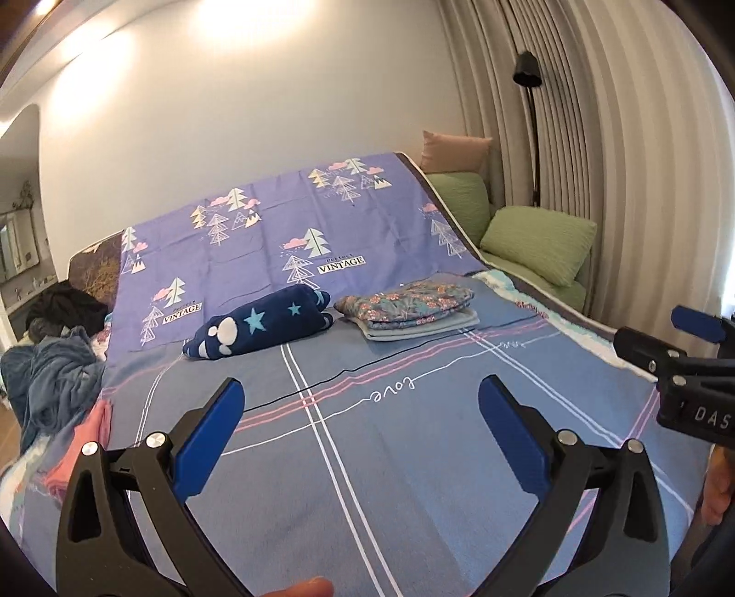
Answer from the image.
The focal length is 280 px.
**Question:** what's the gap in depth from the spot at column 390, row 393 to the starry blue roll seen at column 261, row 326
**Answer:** 205 millimetres.

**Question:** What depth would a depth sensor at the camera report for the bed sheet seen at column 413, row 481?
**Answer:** 234 millimetres.

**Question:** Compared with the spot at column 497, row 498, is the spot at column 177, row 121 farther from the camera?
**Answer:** Yep.

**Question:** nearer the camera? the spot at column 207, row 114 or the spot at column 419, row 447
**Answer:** The spot at column 419, row 447.

